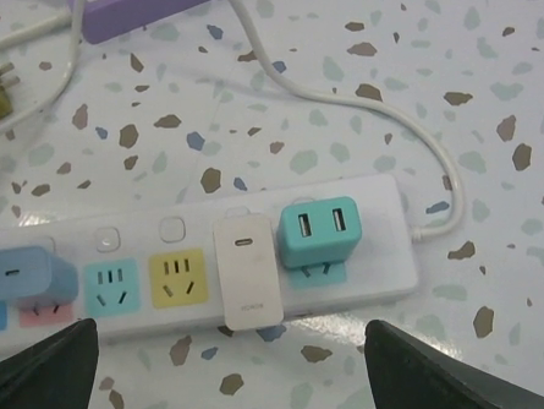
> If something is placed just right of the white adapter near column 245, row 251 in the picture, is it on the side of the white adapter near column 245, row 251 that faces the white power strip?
yes
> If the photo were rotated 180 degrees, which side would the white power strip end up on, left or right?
left
